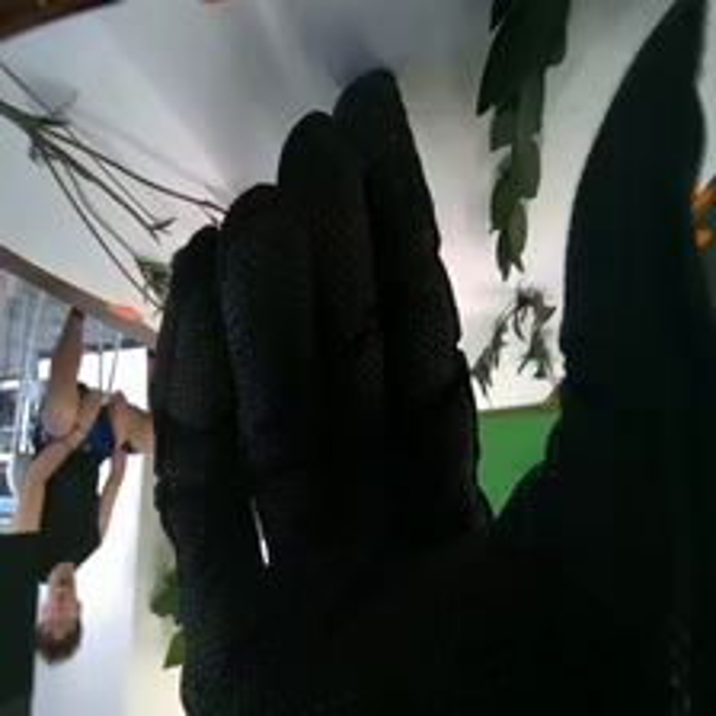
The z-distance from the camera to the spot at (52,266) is 0.18 m.
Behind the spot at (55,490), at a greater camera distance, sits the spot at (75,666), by 0.39 m.
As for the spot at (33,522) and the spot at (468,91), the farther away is the spot at (33,522).
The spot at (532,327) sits 0.25 m from the camera.
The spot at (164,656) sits 2.71 m from the camera.
